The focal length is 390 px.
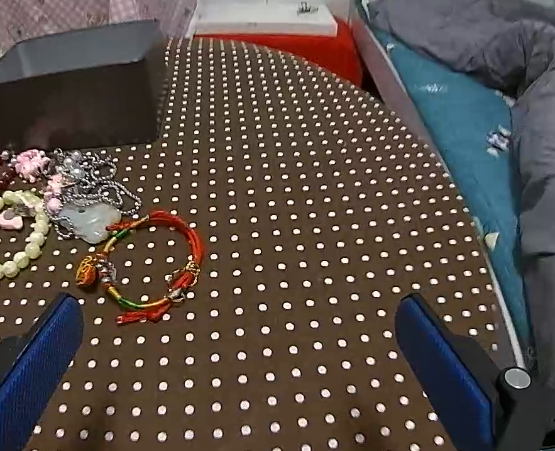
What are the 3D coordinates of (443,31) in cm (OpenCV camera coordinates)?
(55.7, -60.8, 106.6)

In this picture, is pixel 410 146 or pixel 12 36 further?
pixel 12 36

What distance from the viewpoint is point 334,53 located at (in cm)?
138.4

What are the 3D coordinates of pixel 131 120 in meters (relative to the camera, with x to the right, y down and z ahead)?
(-0.106, -0.075, 0.260)

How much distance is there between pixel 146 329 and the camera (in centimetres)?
17.6

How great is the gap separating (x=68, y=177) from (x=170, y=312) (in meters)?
0.13

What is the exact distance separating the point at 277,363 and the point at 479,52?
1.14 metres

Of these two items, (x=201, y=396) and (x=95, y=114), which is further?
(x=95, y=114)

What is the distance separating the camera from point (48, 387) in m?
0.08

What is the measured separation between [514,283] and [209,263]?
1.763ft

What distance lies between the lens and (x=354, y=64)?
4.646 feet

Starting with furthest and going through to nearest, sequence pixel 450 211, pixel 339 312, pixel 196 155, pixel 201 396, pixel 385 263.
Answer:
pixel 196 155 → pixel 450 211 → pixel 385 263 → pixel 339 312 → pixel 201 396

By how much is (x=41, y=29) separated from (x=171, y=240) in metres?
1.09

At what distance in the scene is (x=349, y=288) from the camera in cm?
20.0

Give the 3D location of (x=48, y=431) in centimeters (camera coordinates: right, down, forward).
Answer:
(-9.8, 9.6, 13.4)

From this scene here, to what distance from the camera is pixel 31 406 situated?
70 millimetres

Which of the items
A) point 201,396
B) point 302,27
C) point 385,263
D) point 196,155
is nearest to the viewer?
point 201,396

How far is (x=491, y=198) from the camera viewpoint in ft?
2.19

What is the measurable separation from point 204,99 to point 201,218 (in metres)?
0.14

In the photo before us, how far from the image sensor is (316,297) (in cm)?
19.5

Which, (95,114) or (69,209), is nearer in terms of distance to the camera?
(69,209)

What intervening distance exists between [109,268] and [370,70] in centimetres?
135.5

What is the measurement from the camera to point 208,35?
1363 millimetres
